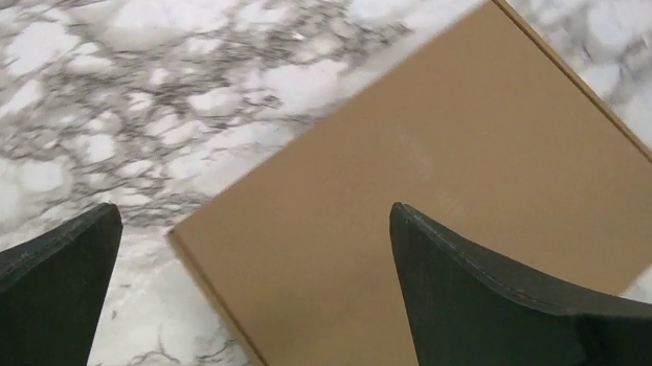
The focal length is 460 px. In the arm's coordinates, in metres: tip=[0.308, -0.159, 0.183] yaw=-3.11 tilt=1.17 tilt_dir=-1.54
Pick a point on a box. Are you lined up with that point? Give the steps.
Box: at (455, 172)
Going straight down, the gripper lands at: (258, 246)
Offset right in the image ≈ 0.114 m
Offset up in the image ≈ 0.042 m
Image right, in the arm's axes = (cos(yaw), sin(yaw)) = (cos(-3.11), sin(-3.11)) = (-1.000, -0.032)
Image up, in the arm's axes = (-sin(yaw), cos(yaw)) = (0.032, -1.000)
Move = offset right · image right + offset up · image up = 0.114 · (-1.000, -0.032) + 0.042 · (0.032, -1.000) = (-0.113, -0.046) m
Goal = tip + move = (0.308, -0.159) + (-0.113, -0.046) = (0.195, -0.205) m
Length of the move = √((-0.113)² + (-0.046)²) = 0.122 m
Lined up (within 0.02 m)? 0.122 ≥ 0.02, so no
